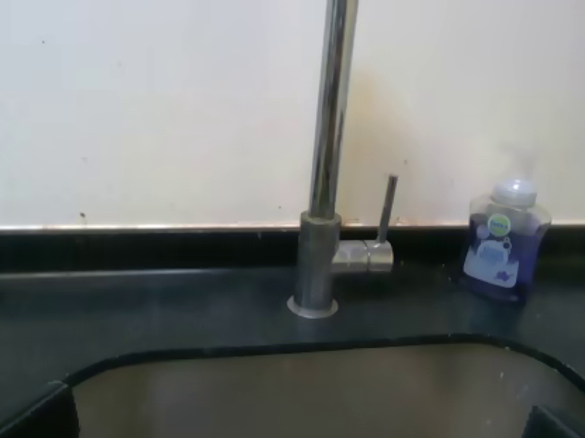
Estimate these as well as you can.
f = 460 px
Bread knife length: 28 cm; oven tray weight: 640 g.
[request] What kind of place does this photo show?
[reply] It shows a sink area with a dark countertop in front of a pale wall.
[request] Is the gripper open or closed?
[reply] The gripper looks open, with its dark tips far apart at the two lower corners.
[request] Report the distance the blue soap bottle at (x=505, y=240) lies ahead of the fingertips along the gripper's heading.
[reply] I'd say 35.8 centimeters.
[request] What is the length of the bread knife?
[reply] 28 cm
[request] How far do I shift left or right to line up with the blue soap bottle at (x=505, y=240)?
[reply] Roughly 20.6 centimeters to the right.
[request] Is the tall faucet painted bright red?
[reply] No, the faucet is a silvery metal colour.
